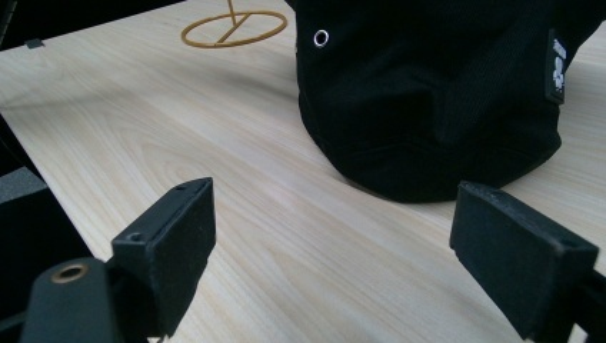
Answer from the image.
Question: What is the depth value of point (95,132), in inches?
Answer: 11.0 in

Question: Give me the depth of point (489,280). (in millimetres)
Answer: 83 mm

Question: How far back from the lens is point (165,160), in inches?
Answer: 9.3 in

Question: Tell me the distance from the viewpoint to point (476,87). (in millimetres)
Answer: 148 mm

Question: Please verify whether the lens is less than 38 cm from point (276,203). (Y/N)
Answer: Y

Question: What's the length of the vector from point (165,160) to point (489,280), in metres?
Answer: 0.221 m

